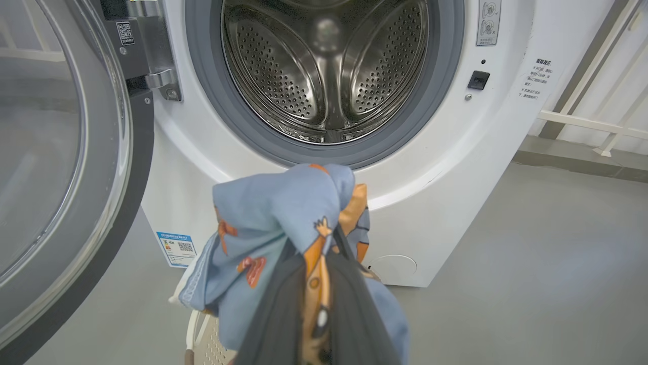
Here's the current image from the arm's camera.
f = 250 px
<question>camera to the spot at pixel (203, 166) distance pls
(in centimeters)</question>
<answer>37.9</answer>
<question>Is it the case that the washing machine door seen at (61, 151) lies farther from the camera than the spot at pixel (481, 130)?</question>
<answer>Nope.</answer>
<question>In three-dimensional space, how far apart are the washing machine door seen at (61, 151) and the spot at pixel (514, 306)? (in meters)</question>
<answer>0.823</answer>
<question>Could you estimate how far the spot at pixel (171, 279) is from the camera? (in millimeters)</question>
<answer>547</answer>
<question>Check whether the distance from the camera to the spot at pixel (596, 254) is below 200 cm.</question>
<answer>Yep.</answer>
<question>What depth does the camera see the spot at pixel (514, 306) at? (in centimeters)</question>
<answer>56.1</answer>
